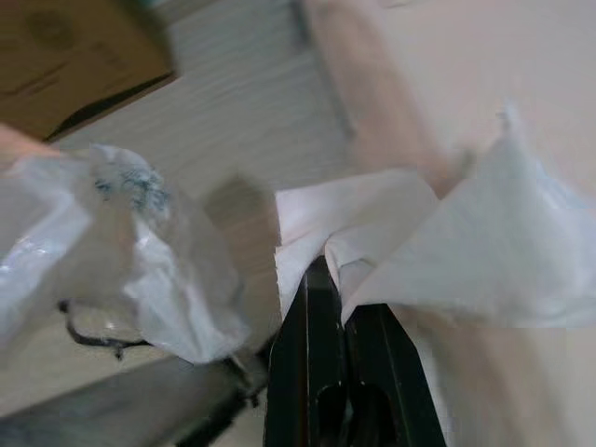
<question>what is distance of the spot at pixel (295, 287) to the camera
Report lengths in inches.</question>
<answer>3.5 in.</answer>
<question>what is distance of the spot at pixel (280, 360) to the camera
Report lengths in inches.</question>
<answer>2.6 in.</answer>
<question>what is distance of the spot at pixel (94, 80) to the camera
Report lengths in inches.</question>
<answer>36.2 in.</answer>
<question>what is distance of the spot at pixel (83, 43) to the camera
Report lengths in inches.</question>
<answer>33.3 in.</answer>
